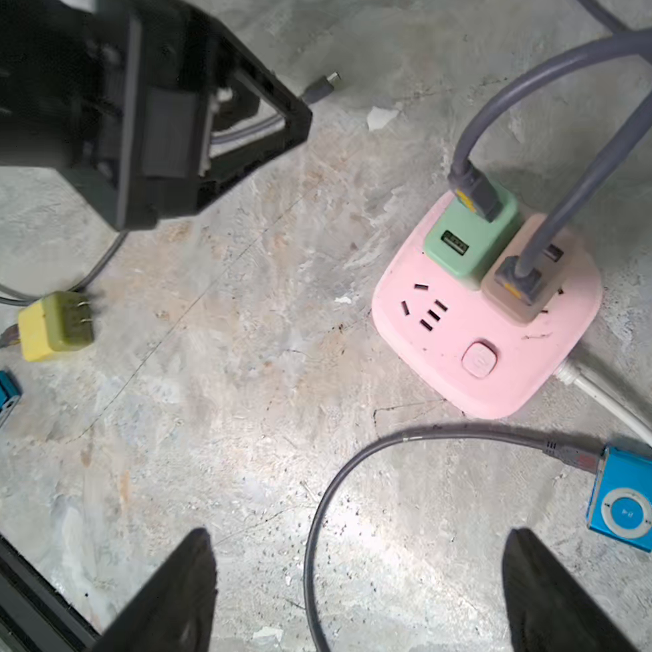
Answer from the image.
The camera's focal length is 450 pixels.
If this photo were rotated a quarter turn anticlockwise, which part would the pink power strip at (x=481, y=332) end up in, top or bottom?
=> top
If the gripper visits the green adapter at (x=467, y=235) and then comes home, is the outward part of the trip rightward as seen from the wrist camera?
=> yes
